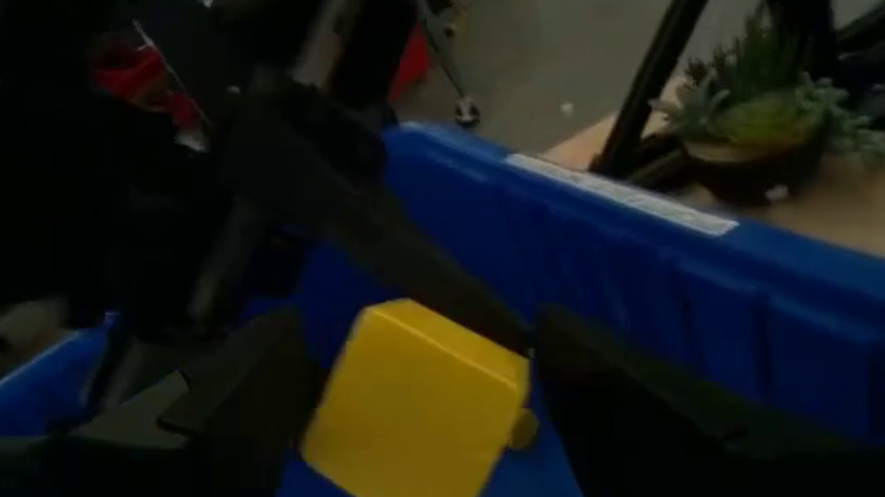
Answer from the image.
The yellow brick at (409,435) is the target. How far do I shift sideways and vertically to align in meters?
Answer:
left 0.004 m; down 0.016 m
